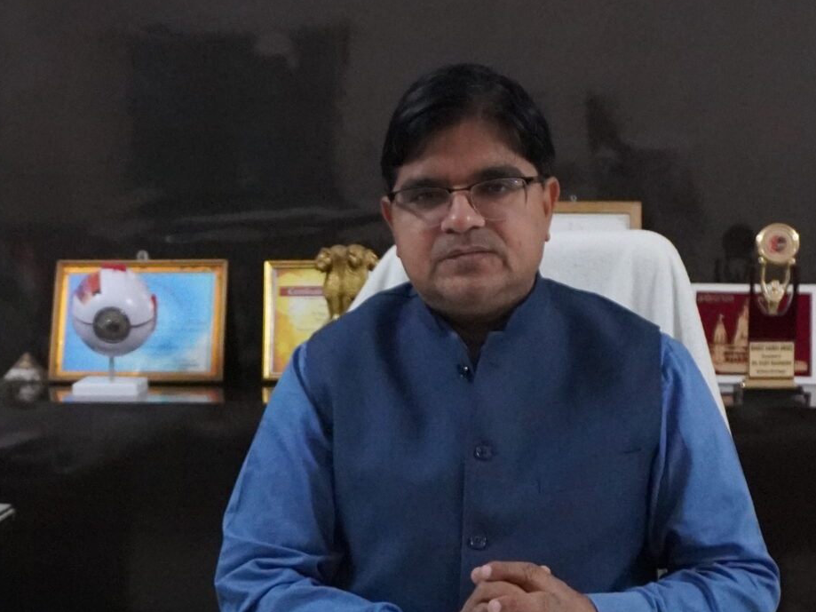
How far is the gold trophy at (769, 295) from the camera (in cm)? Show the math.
Endpoints: (777, 222), (770, 387)
Actual size: about 29.1 cm
Apparent size = sqrt((777 - 770)^2 + (387 - 222)^2) = 165 px
Focal length: about 1520 px
Depth = focal length * actual size / apparent size = 1520 * 29.1 / 165 = 268.1 cm
